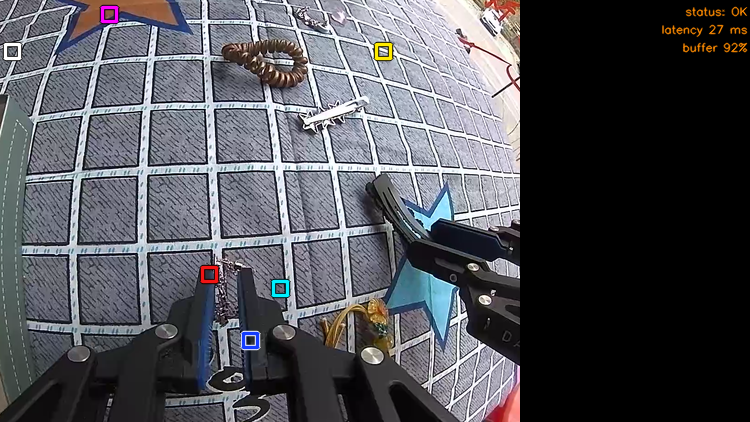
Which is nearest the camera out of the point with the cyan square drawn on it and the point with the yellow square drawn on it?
point with the cyan square drawn on it
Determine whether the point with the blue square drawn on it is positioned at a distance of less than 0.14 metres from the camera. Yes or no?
Yes.
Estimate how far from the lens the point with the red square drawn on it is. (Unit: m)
0.112
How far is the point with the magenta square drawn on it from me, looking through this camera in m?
0.165
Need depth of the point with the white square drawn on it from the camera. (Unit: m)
0.136
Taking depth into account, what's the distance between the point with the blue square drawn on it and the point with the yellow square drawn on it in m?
0.285
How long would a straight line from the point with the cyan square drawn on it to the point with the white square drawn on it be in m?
0.273
